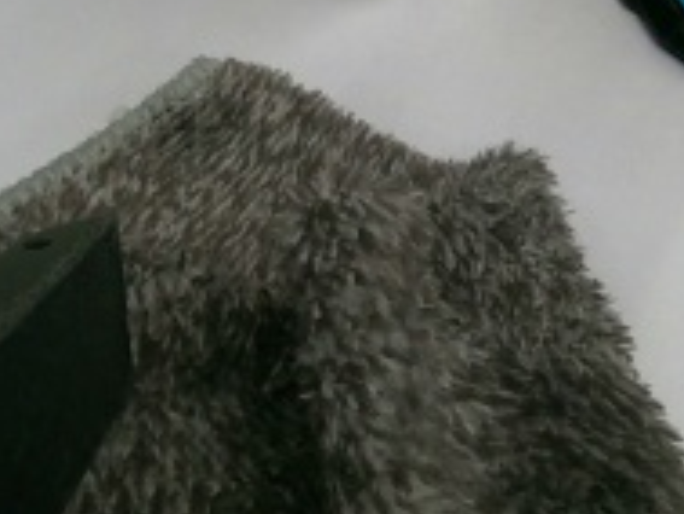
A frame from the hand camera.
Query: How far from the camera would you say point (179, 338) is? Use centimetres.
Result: Approximately 12.9 cm.
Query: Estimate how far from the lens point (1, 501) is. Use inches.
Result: Approximately 2.8 in.
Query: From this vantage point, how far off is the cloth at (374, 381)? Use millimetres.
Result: Its depth is about 103 mm.
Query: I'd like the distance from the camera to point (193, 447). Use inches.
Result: That's 4.8 in.
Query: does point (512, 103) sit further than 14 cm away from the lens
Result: yes
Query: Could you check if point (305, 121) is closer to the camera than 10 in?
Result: yes
